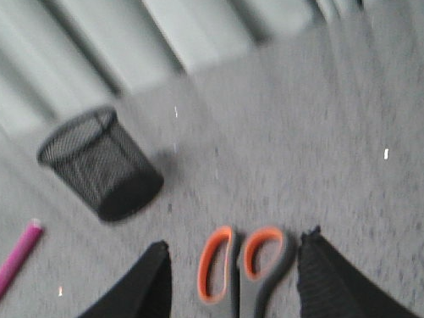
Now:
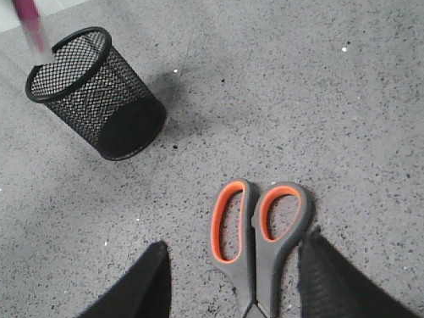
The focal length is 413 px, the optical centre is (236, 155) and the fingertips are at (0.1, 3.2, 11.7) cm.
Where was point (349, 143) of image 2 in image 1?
[327, 191]
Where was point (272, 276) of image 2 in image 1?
[255, 310]
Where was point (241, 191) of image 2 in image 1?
[228, 237]
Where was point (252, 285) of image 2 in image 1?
out of view
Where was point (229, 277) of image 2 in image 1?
[214, 315]
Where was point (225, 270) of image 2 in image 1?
[210, 308]
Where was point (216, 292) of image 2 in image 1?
out of view
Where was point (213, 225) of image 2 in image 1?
[200, 270]
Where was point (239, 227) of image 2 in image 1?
[225, 268]
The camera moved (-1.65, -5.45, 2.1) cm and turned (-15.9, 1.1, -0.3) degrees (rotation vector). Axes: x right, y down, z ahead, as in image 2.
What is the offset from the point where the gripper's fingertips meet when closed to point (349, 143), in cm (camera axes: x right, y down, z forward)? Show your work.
In image 1: (327, 191)
Lens distortion: small
Corrected for the turn = (327, 191) rotated by (15.9, -1.1, 0.3) degrees = (320, 76)
Parallax in y = 76 - 143 = -67 px
Pixels from centre = 76 - 155 = -79 px
Depth = (focal length * move down - pixels from centre * move ahead) / parallax = (413 * (-5.45) - (-79) * 2.1) / (-67) = (-2250.85 - (-165.9)) / (-67) = -2084.95 / (-67) = 31.1 cm
Right of the camera = (x - centre x) * depth / focal length = (349 - 236) * 31.1 / 413 = 8.5 cm
Down from the camera = (y - centre y) * depth / focal length = (143 - 155) * 31.1 / 413 = -0.9 cm
From the fingertips = (right, down, depth) - fingertips = (8.5, -0.9, 31.1) - (0.1, 3.2, 11.7) = (8.4, -4.1, 19.4) cm
Between the fingers? no
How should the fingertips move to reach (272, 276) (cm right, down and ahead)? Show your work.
In image 1: (255, 310)
Lens distortion: small
Corrected for the turn = (255, 310) rotated by (15.9, -1.1, 0.3) degrees = (246, 189)
Parallax in y = 189 - 276 = -87 px
Pixels from centre = 189 - 155 = 34 px
Depth = (focal length * move down - pixels from centre * move ahead) / parallax = (413 * (-5.45) - 34 * 2.1) / (-87) = (-2250.85 - 71.4) / (-87) = -2322.25 / (-87) = 26.7 cm
Right of the camera = (x - centre x) * depth / focal length = (272 - 236) * 26.7 / 413 = 2.3 cm
Down from the camera = (y - centre y) * depth / focal length = (276 - 155) * 26.7 / 413 = 7.8 cm
From the fingertips = (right, down, depth) - fingertips = (2.3, 7.8, 26.7) - (0.1, 3.2, 11.7) = (2.2, 4.6, 15.0) cm
Between the fingers? no
